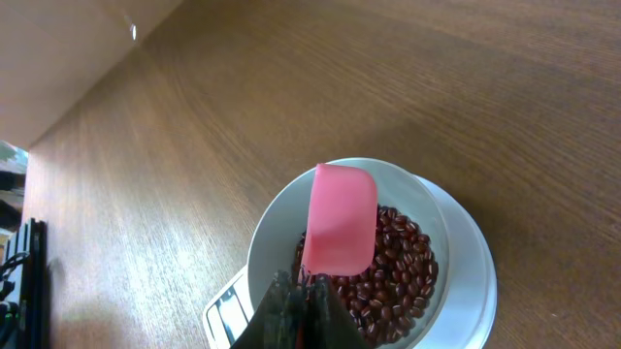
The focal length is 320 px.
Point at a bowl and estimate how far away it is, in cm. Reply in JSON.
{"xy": [404, 194], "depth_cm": 19.6}
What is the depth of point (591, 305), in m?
0.181
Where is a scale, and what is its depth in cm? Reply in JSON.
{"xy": [460, 330], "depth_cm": 17.3}
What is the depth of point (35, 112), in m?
0.745
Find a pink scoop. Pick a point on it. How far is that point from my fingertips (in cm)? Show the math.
Where the fingertips would meet: at (307, 289), depth ≈ 9.5 cm
Pink scoop: at (340, 246), depth ≈ 9.7 cm
Forward = object depth - fingertip depth = 9.7 - 9.5 = 0.2 cm
Right of the fingertips ≈ 1.0 cm
Down from the fingertips ≈ -1.2 cm
Straight-line distance = sqrt(forward^2 + right^2 + down^2) = sqrt(0.2^2 + 1.0^2 + (-1.2)^2) = 1.6 cm
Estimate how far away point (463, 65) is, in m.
0.306
